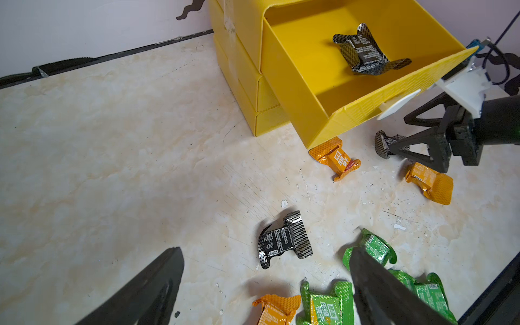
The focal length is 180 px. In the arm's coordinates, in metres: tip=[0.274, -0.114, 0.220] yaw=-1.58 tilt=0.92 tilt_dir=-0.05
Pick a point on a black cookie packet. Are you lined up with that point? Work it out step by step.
Black cookie packet: pixel (286, 238)
Going straight down, the gripper lands at: (254, 253)
Gap right in the image: about 0.049 m
Gap up in the image: about 0.019 m
Image right, in the arm's axes = (cos(yaw), sin(yaw)) = (cos(-1.58), sin(-1.58)) = (-0.009, -1.000)
Image up, in the arm's axes = (-sin(yaw), cos(yaw)) = (1.000, -0.009)
Move = gap right * image right + gap up * image up = 0.049 * (-0.009, -1.000) + 0.019 * (1.000, -0.009) = (0.019, -0.049) m
Target = tip + move = (0.274, -0.114) + (0.019, -0.049) = (0.293, -0.163) m
Length of the move = sqrt(0.019^2 + (-0.049)^2) = 0.053 m
Lined up (within 0.02 m)? 0.053 >= 0.02, so no
